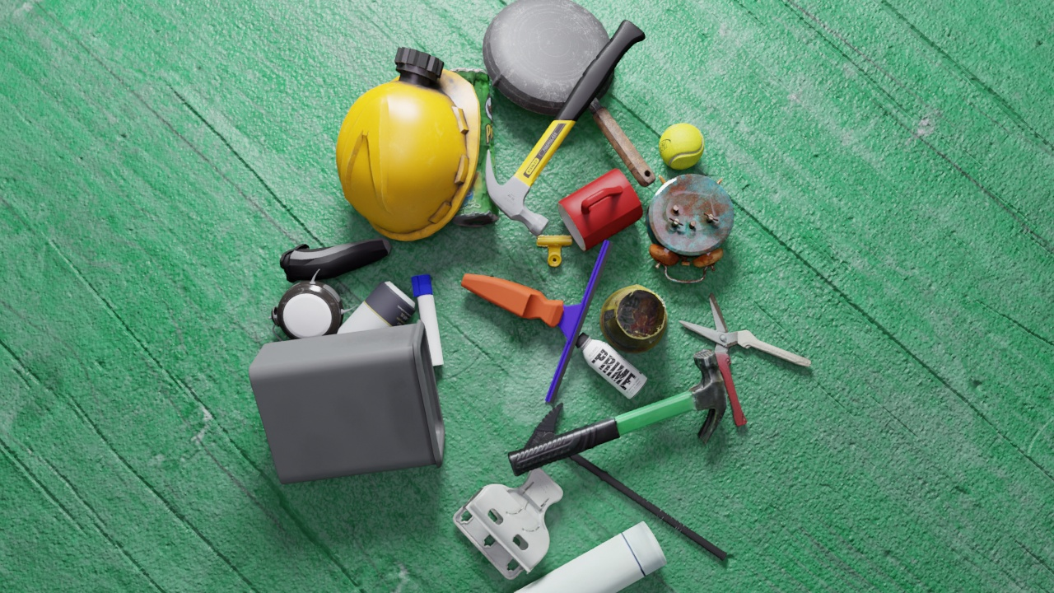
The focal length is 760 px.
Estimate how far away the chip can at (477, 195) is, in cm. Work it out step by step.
Edge pixels: (475, 69), (474, 227)
Real span across the view: about 23.1 cm
Span in the image = sqrt((475 - 474)^2 + (227 - 69)^2) = 158 px
Distance from the camera = focal length * real span / span in the image = 760 * 23.1 / 158 = 111.1 cm
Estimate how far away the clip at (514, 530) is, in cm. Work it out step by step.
Edge pixels: (482, 554), (556, 483)
Real span across the view: about 14.3 cm
Span in the image = sqrt((556 - 482)^2 + (554 - 483)^2) = 103 px
Distance from the camera = focal length * real span / span in the image = 760 * 14.3 / 103 = 105.5 cm
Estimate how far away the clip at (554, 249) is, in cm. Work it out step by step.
Edge pixels: (536, 242), (572, 242)
Real span across the view: about 5.4 cm
Span in the image = 572 - 536 = 36 px
Distance from the camera = focal length * real span / span in the image = 760 * 5.4 / 36 = 114.0 cm
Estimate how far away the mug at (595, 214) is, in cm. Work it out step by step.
Edge pixels: (567, 228), (633, 189)
Real span across the view: about 11.0 cm
Span in the image = sqrt((633 - 567)^2 + (228 - 189)^2) = 77 px
Distance from the camera = focal length * real span / span in the image = 760 * 11.0 / 77 = 108.6 cm
